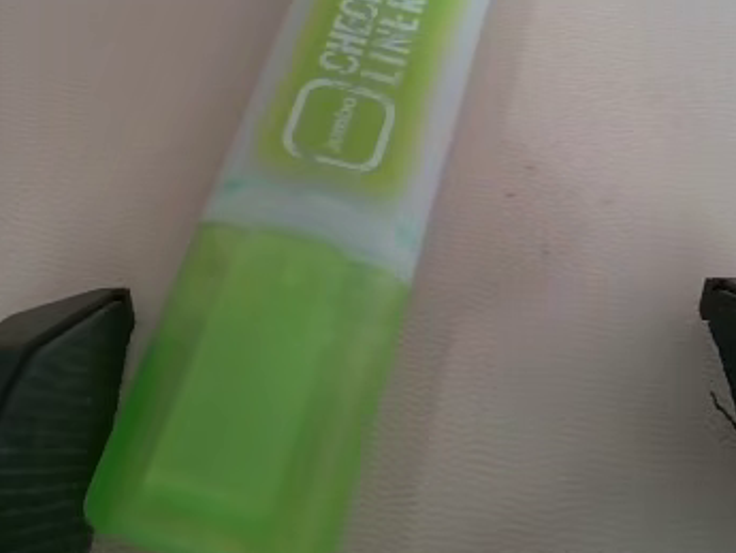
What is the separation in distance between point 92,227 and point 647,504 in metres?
0.073

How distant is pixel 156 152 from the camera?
4.35 inches

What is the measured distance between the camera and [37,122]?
0.359 feet

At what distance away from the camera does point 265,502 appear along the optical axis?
80mm

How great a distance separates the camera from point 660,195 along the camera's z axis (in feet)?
0.367

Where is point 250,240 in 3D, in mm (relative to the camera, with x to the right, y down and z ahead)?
(-13, -4, 90)

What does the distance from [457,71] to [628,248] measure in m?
0.032

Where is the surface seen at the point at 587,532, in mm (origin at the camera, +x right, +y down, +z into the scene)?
(24, 28, 92)

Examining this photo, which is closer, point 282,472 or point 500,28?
point 282,472

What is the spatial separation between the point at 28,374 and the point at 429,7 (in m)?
0.064

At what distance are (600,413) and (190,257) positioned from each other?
50 millimetres

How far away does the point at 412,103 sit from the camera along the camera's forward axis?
9.8 cm

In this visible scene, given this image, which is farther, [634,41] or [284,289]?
[634,41]

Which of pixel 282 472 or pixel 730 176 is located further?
pixel 730 176

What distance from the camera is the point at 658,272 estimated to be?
0.107m

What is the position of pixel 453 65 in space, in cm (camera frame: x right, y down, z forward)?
(1.0, -2.6, 10.1)

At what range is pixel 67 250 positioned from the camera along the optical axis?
103 mm

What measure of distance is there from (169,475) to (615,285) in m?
0.059

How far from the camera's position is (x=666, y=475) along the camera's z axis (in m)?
0.096

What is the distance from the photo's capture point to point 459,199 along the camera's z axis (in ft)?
0.364
